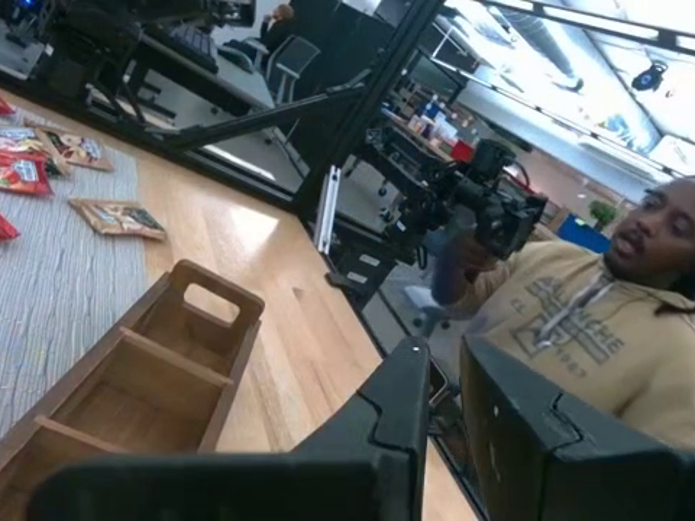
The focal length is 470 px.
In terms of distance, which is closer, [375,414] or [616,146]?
[375,414]

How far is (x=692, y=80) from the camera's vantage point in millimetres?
3591

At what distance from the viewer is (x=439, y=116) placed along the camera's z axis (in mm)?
4085

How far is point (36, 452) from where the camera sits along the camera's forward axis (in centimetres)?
22.1

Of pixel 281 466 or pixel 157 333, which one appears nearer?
pixel 281 466

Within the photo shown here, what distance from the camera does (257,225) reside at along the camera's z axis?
66.8cm

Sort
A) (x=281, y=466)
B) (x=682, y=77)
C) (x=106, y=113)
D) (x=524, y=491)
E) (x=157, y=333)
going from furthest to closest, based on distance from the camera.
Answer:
(x=682, y=77) > (x=106, y=113) > (x=157, y=333) > (x=524, y=491) > (x=281, y=466)

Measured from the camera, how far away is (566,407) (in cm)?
6.5

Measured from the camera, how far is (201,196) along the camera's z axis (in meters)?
0.642

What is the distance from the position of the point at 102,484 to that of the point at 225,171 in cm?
72.3

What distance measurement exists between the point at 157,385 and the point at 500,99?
15.235 ft

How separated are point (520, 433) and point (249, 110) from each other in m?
1.166

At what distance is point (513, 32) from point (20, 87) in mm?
4524

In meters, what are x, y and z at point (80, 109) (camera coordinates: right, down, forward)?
(-0.328, -0.187, 0.614)

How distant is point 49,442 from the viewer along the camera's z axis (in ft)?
0.717

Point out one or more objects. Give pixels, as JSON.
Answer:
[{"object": "tan hoodie", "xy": [610, 319]}]

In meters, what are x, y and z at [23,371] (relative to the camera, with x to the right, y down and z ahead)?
(-0.180, 0.062, 0.280)

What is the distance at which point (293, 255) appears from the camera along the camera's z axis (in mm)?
642
